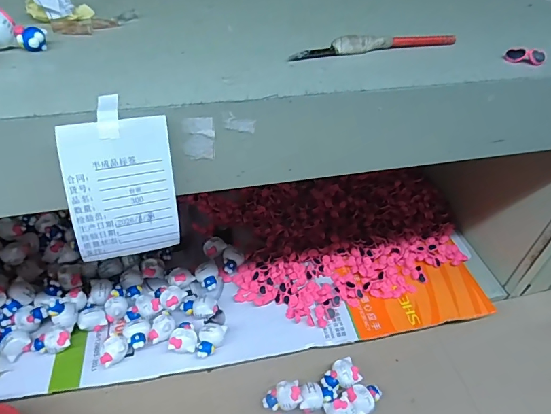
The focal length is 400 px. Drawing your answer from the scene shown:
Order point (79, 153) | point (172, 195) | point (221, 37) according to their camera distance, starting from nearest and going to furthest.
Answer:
point (79, 153), point (172, 195), point (221, 37)

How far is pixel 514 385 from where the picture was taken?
15.41 inches

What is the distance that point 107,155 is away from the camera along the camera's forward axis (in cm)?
19.7

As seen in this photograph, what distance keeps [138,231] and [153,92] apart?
74 mm

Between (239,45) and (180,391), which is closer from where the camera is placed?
(239,45)

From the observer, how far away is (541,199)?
0.393 m

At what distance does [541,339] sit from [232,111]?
0.426 m

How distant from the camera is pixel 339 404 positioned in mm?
348

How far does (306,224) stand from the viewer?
1.639 feet

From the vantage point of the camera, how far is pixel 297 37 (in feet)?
0.921

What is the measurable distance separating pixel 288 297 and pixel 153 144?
0.269 metres

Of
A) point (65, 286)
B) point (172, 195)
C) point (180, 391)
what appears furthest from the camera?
point (65, 286)

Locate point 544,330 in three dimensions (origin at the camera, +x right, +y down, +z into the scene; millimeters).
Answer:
(298, 136, 442)

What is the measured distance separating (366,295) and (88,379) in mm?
287

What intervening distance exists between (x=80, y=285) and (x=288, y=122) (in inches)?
12.09

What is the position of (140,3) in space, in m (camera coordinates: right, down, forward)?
(-0.105, -0.159, 0.314)

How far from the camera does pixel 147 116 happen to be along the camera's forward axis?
202mm

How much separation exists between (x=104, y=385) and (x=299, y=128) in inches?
11.73

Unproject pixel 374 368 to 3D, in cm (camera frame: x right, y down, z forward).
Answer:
(9.7, 15.9, 39.5)

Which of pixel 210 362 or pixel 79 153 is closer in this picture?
pixel 79 153

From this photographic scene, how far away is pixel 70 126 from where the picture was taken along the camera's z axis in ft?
0.624

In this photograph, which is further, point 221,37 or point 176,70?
point 221,37

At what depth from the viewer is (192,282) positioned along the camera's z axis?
1.445 ft
